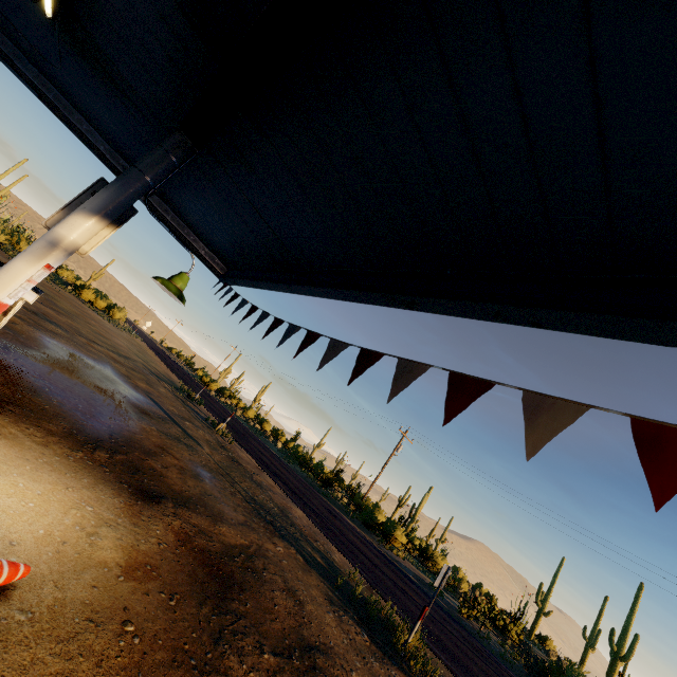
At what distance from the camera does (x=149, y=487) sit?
19.2 ft

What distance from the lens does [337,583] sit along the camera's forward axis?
7496mm

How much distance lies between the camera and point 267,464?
17.8 m

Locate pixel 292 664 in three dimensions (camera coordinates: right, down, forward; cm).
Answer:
(-56, 395, 409)

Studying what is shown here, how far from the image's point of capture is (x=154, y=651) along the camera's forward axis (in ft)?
9.93

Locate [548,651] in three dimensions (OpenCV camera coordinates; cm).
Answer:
(2010, 2993, 3241)

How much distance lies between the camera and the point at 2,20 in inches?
197

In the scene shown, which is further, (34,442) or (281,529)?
(281,529)

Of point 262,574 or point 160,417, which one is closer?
point 262,574

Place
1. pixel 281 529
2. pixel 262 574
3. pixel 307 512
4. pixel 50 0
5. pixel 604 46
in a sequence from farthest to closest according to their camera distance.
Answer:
pixel 307 512
pixel 281 529
pixel 262 574
pixel 50 0
pixel 604 46

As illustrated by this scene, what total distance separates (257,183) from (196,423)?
1305 cm

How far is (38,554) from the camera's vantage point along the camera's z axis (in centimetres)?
313

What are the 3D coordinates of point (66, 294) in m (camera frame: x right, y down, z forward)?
(-24.97, -4.02, 31.03)

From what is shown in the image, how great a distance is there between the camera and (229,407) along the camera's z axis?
42062mm

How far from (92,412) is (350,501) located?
2205 centimetres

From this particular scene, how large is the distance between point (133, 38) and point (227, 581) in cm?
665

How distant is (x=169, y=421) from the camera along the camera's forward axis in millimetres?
11664

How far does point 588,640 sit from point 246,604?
63.1m

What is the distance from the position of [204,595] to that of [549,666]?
18.4 meters

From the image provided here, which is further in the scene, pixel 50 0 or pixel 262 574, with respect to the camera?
pixel 262 574

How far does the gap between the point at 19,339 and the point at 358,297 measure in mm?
9234

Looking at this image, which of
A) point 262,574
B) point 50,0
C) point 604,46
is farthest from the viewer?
point 262,574

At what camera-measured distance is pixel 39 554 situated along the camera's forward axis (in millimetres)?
3143
